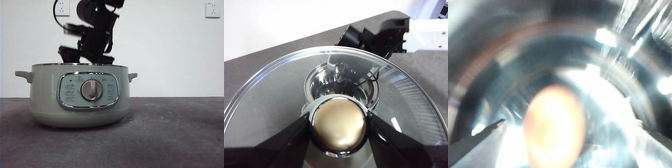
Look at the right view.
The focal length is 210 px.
Pick the nearer of the point at column 634, row 130 and the point at column 473, row 130. That would be the point at column 634, row 130.
The point at column 483, row 16 is how far from the camera? I need it in millimetres. Roughly is fine. I'd say 149 millimetres.
Guess how far the reddish-brown egg at column 554, row 131 is from the lens. I need it in millimetres. Roughly is fine. Looks like 135 millimetres.
Is the point at column 646, row 134 more distant from the camera than 200 millimetres? Nope
